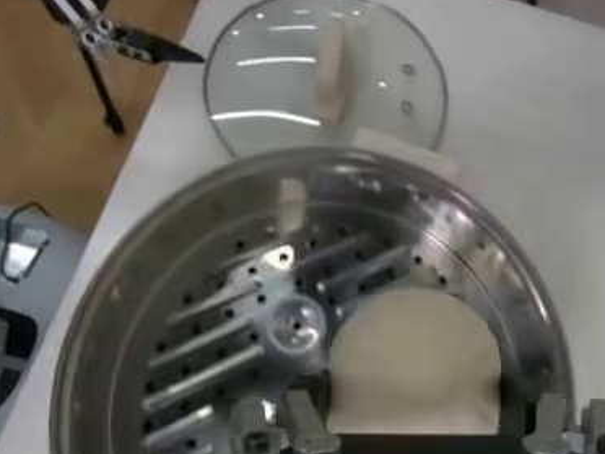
[INFO] depth of the spot at [356, 111]: 61.7 centimeters
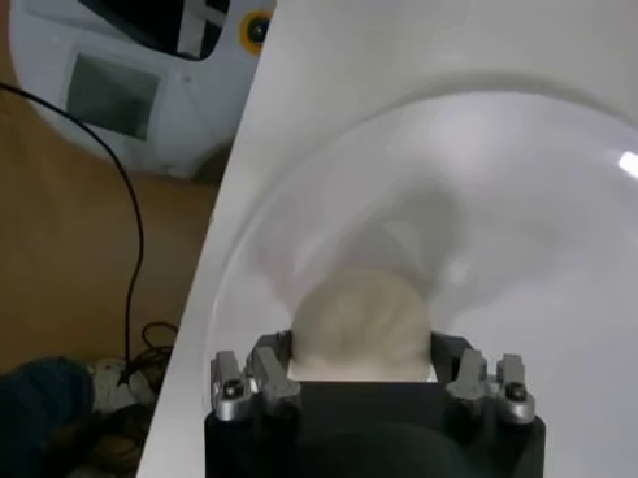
[INFO] depth of the spot at [14, 134]: 109.5 centimeters
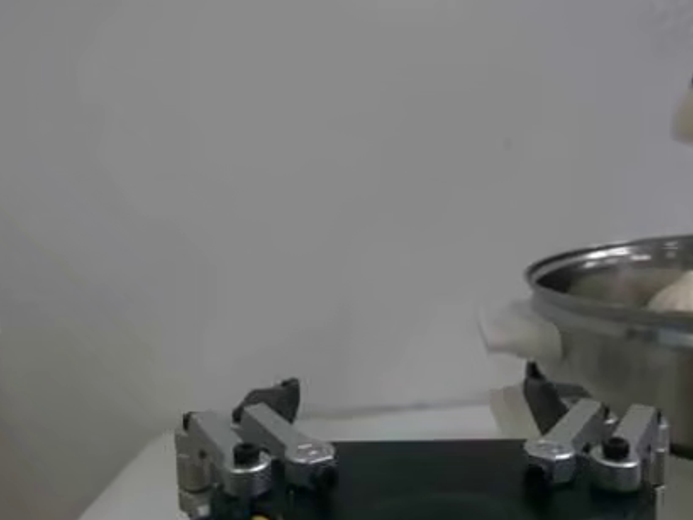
[INFO] depth of the spot at [36, 385]: 74.5 centimeters
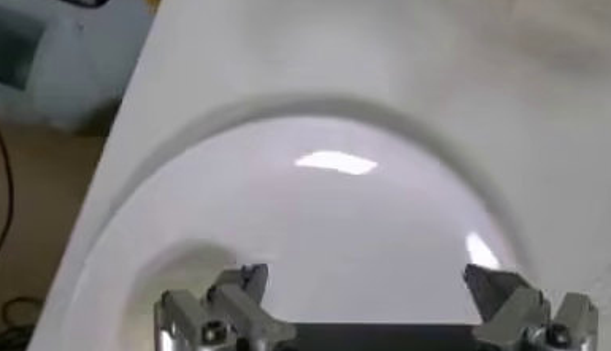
[INFO] depth of the spot at [300, 202]: 37.9 centimeters
